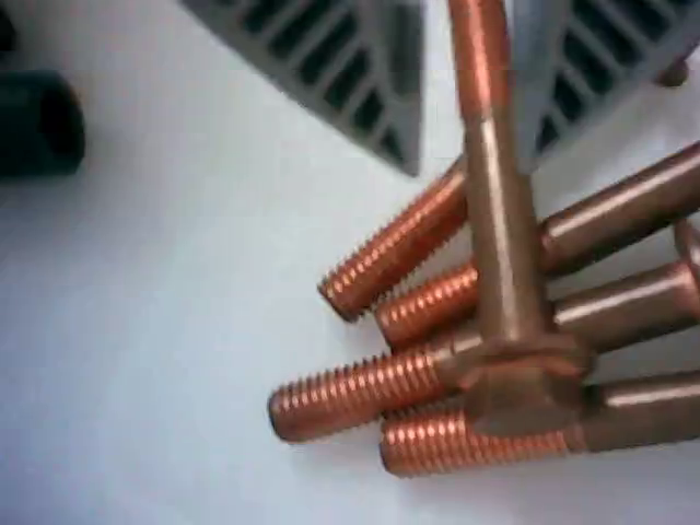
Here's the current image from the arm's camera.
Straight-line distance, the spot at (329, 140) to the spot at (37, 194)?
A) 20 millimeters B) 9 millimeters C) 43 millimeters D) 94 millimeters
D
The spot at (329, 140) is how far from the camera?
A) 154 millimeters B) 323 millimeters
A
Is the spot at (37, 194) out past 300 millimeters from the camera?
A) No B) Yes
A
